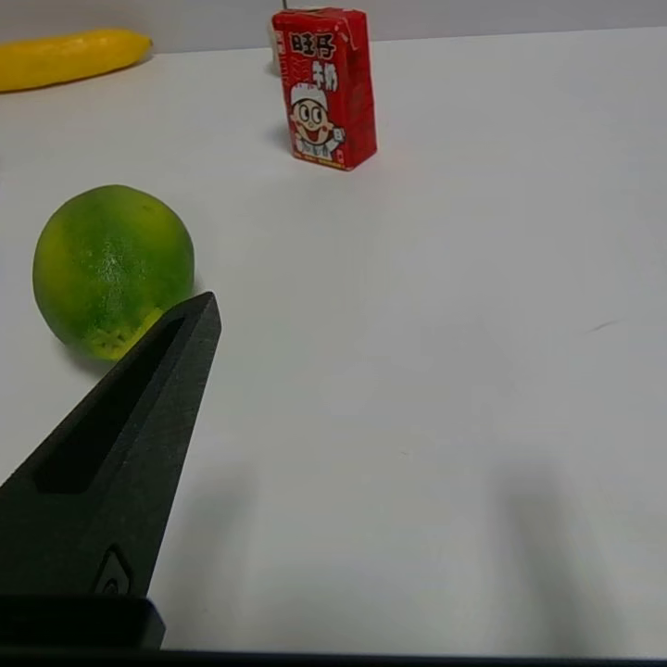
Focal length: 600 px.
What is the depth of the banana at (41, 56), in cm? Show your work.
Actual span: about 3.8 cm
Edges: (39, 39), (46, 85)
Span in pixels = sqrt((46 - 39)^2 + (85 - 39)^2) = 47 px
Distance from the camera = focal length * actual span / span in pixels = 600 * 3.8 / 47 = 48.5 cm
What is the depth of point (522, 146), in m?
0.401
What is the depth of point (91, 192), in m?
0.258
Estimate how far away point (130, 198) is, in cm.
25.5
